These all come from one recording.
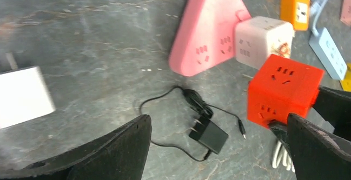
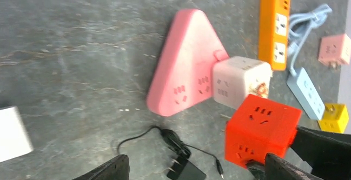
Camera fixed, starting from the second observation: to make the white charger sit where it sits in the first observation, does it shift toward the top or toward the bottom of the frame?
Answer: toward the top
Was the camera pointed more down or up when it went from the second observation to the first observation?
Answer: down
